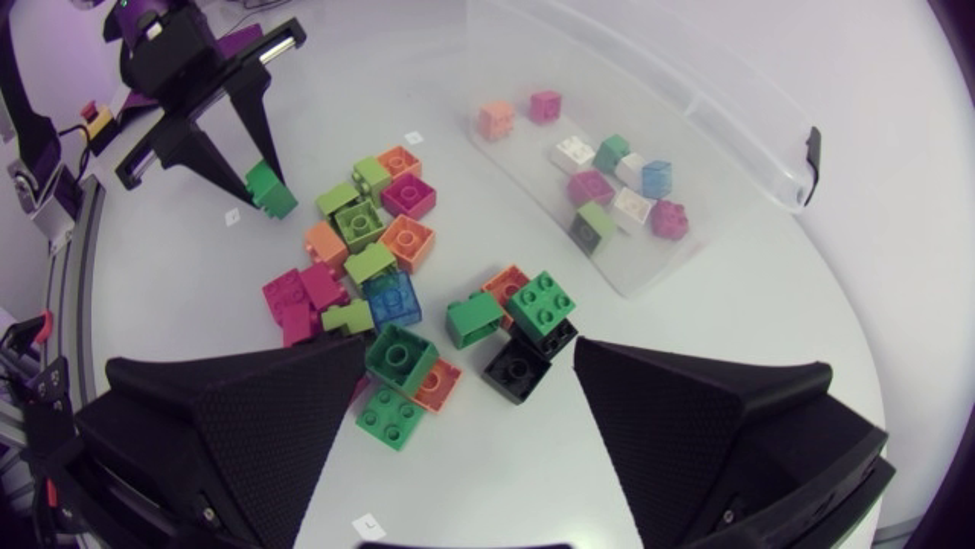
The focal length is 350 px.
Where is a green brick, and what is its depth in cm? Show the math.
Position in the image: (540, 305)
Edge pixels: (518, 324), (560, 288)
Apparent size = sqrt((560 - 518)^2 + (324 - 288)^2) = 55 px
True size ≈ 3.5 cm
Depth = focal length * true size / apparent size = 350 * 3.5 / 55 = 22.3 cm
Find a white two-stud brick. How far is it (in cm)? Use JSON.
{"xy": [631, 206], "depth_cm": 20.7}
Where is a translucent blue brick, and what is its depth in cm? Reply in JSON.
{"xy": [658, 168], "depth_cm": 17.1}
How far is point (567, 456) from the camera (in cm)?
19.7
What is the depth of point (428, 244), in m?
0.25
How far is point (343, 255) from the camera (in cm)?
23.1
